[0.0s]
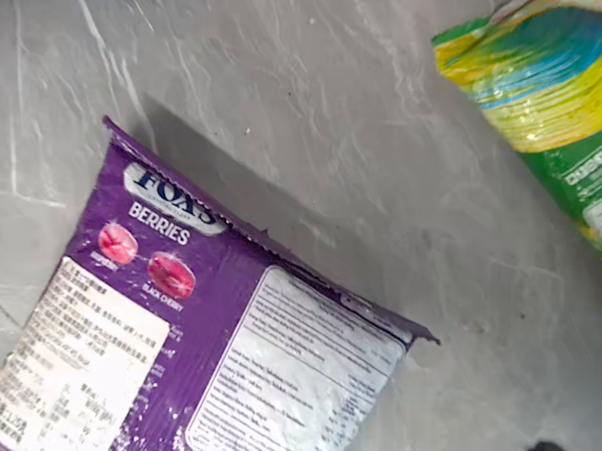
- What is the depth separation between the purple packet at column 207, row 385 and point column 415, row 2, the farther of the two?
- 4.4cm
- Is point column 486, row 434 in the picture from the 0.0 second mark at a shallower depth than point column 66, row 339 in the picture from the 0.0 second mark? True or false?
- False
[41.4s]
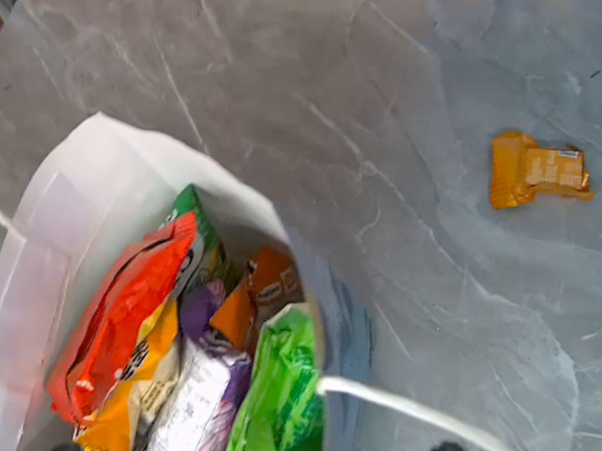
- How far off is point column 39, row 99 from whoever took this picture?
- 67.7cm
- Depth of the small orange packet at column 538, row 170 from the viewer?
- 48.3cm
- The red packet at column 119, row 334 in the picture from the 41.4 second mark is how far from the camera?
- 26.4cm
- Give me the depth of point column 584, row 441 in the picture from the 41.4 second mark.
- 42.7cm
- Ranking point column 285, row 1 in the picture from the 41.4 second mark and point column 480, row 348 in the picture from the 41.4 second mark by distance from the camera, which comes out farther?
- Point column 285, row 1 in the picture from the 41.4 second mark
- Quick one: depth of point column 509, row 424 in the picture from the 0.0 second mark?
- 23.8cm
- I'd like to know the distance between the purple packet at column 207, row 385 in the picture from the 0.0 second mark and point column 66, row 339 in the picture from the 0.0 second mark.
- 5.1cm
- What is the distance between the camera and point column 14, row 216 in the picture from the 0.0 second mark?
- 21.9cm
